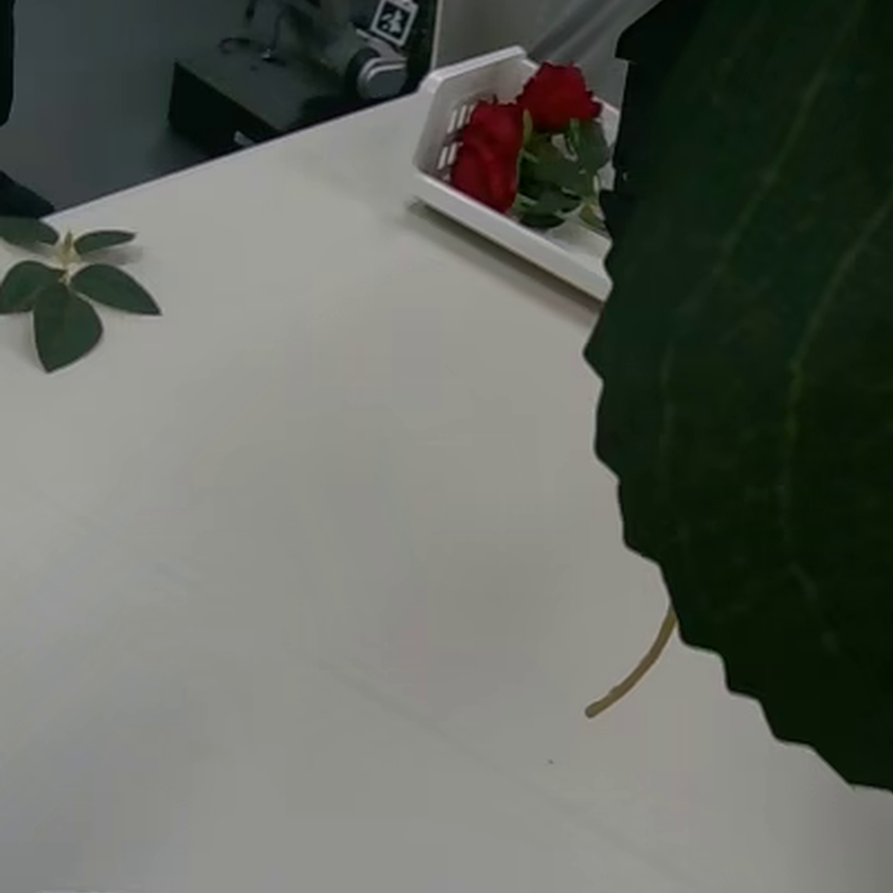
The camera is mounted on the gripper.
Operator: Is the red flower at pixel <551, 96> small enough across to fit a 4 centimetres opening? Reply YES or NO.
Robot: NO
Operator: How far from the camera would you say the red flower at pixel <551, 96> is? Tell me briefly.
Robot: 89.1 centimetres, roughly.
